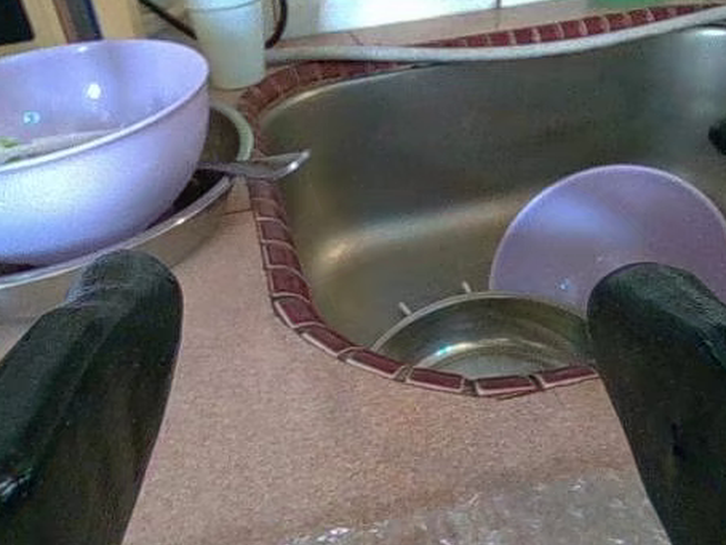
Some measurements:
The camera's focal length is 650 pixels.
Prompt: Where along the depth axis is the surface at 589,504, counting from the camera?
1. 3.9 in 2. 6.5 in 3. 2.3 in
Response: 2. 6.5 in

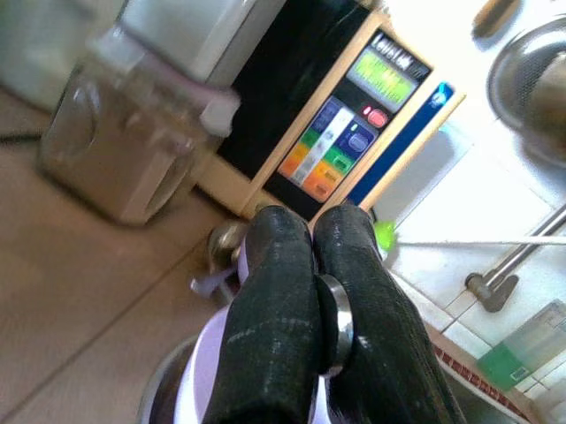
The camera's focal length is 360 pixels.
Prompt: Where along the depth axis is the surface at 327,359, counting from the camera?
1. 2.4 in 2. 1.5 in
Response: 1. 2.4 in

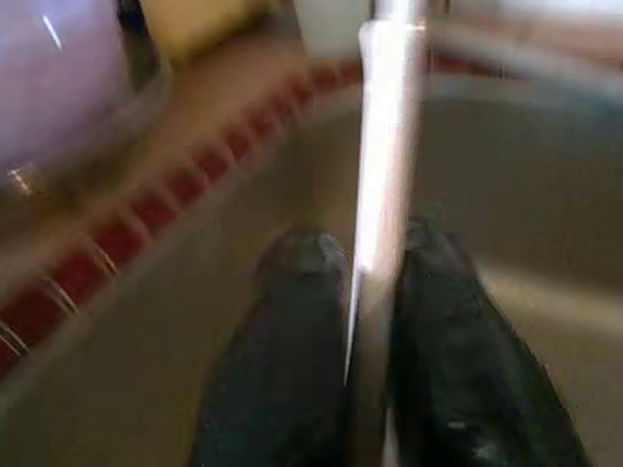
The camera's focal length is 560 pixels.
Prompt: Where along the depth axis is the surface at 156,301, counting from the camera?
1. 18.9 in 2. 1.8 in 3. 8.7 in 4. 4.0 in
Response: 3. 8.7 in

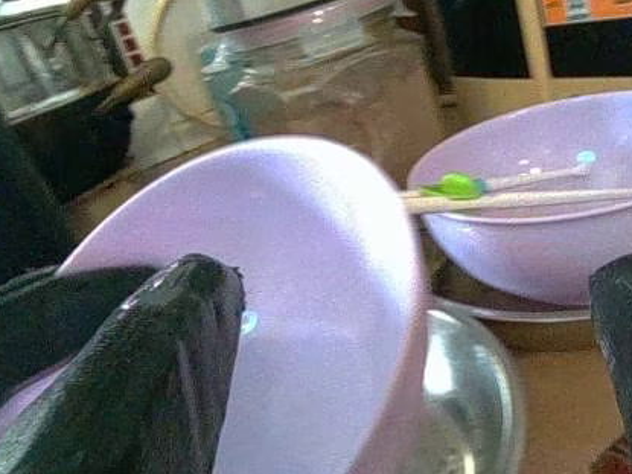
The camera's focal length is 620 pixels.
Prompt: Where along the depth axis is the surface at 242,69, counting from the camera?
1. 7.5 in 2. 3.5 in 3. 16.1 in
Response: 3. 16.1 in

